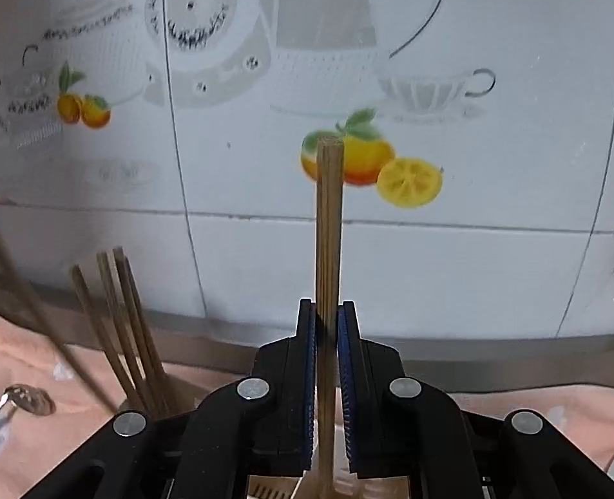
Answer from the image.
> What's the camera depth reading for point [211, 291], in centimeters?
35.5 centimetres
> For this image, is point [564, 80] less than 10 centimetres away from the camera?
Nope
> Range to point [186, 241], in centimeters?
33.2 centimetres
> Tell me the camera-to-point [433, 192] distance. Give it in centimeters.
26.9 centimetres
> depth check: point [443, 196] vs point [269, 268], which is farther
Point [269, 268]
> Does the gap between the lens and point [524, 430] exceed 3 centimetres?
Yep
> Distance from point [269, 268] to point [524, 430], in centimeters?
27.4 centimetres
